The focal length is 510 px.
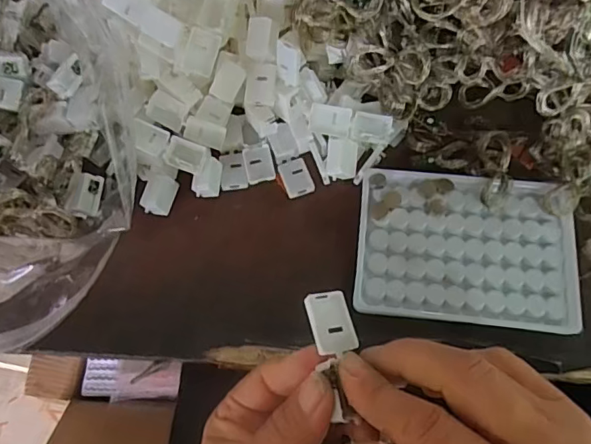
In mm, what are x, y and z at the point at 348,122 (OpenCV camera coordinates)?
(35, -66, 341)

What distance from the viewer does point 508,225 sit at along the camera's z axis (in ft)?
1.045

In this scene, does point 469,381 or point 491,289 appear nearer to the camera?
point 469,381

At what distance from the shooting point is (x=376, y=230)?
0.323 meters

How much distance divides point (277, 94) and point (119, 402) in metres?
0.656

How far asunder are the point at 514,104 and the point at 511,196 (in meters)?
0.092

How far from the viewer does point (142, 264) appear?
0.338 metres

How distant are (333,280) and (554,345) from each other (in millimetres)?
139

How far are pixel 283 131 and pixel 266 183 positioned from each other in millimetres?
40

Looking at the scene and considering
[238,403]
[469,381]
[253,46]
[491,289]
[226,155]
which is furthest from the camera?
[226,155]

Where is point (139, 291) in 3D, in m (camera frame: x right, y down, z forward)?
(-0.102, 0.045, 0.332)

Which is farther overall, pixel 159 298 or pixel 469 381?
pixel 159 298

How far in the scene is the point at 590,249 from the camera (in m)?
0.322

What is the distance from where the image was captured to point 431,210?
0.324 metres

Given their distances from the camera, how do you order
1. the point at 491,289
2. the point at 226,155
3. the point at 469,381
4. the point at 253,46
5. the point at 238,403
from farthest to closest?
the point at 226,155, the point at 253,46, the point at 491,289, the point at 238,403, the point at 469,381

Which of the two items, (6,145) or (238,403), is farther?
(6,145)

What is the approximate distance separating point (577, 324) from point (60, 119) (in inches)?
13.24

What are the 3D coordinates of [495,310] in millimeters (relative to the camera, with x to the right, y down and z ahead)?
(118, 52, 299)

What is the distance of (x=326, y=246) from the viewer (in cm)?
34.3

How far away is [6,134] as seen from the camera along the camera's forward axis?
1.052 ft

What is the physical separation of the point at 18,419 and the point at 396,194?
3.252ft

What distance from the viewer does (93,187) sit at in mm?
330

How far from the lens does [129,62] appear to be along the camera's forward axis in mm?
346
